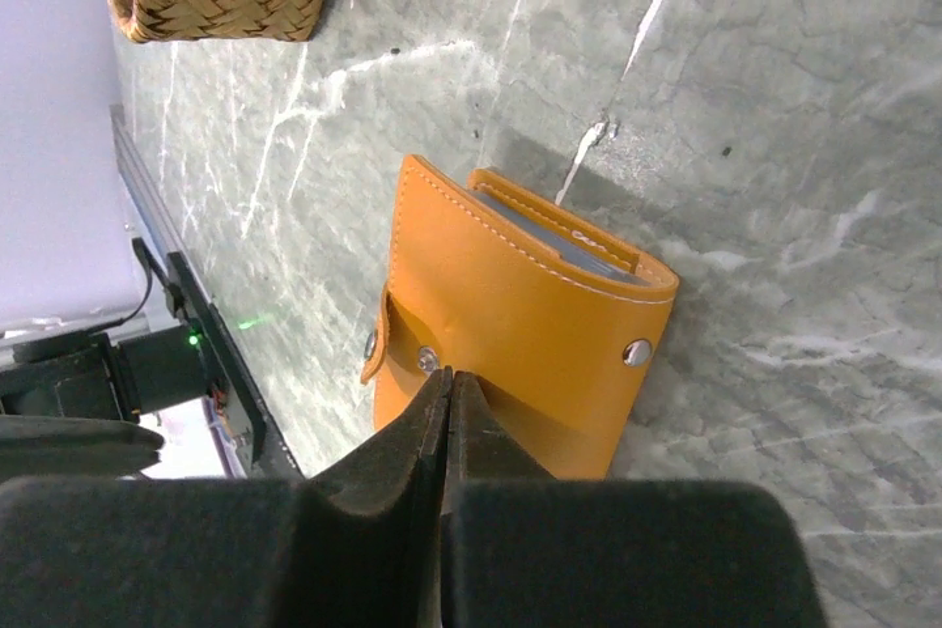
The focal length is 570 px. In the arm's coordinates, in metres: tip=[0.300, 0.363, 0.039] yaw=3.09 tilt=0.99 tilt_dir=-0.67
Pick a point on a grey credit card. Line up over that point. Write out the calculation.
Grey credit card: pixel (578, 258)
Going straight down, the gripper lands at: (531, 354)
Error right in the picture ~ 0.027 m
Error up in the picture ~ 0.037 m
Picture right, in the arm's axes = (cos(yaw), sin(yaw)) = (cos(3.09), sin(3.09)) = (-0.999, 0.052)
Picture up, in the arm's axes = (-sin(yaw), cos(yaw)) = (-0.052, -0.999)
Move = error right * picture right + error up * picture up = 0.027 * (-0.999, 0.052) + 0.037 * (-0.052, -0.999) = (-0.029, -0.036) m
Goal = tip + move = (0.300, 0.363) + (-0.029, -0.036) = (0.271, 0.327) m
Length of the move = sqrt((-0.029)**2 + (-0.036)**2) = 0.046 m
Lined up already (within 0.02 m)? 0.046 >= 0.02, so no
